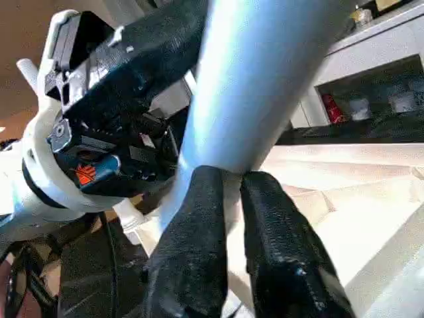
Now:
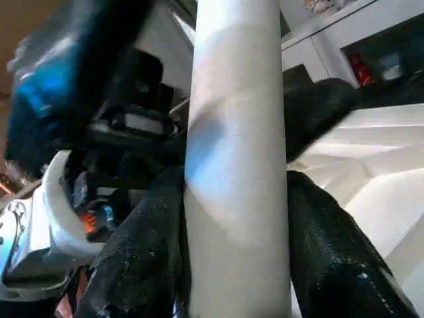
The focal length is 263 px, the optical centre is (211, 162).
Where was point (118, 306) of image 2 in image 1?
on the gripper
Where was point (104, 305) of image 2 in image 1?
on the gripper
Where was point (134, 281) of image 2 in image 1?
on the gripper
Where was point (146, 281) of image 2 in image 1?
on the gripper
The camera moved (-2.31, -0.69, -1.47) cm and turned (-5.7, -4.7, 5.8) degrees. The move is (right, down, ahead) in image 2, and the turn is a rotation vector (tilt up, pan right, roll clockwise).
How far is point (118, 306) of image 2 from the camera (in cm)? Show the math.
Same point in image 1: it moves with the camera, so can't triangulate
Estimated depth ~ 5.5 cm
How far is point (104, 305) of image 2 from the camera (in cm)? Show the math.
Same point in image 1: it moves with the camera, so can't triangulate
Estimated depth ~ 5.5 cm
